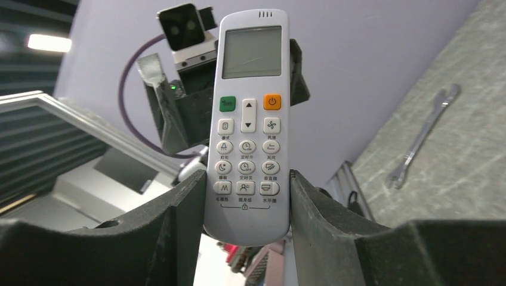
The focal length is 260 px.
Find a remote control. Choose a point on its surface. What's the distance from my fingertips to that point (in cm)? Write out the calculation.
Where the fingertips would meet: pixel (247, 174), depth ~ 14.9 cm
Remote control: pixel (246, 217), depth ~ 13.0 cm
Forward = object depth - fingertip depth = 13.0 - 14.9 = -1.9 cm
Right of the fingertips ~ 0.0 cm
Down from the fingertips ~ 1.9 cm
Straight-line distance = sqrt(forward**2 + right**2 + down**2) = sqrt((-1.9)**2 + 0.0**2 + 1.9**2) = 2.7 cm
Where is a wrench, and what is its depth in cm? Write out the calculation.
Location: (443, 99)
Edge pixels: (389, 187), (454, 84)
Size in pixels = sqrt((454 - 389)**2 + (187 - 84)**2) = 122 px
Actual size ~ 22.7 cm
Distance = focal length * actual size / size in pixels = 260 * 22.7 / 122 = 48.4 cm
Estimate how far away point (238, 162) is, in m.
0.134
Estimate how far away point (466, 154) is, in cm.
37.5
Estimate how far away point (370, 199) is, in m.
0.541
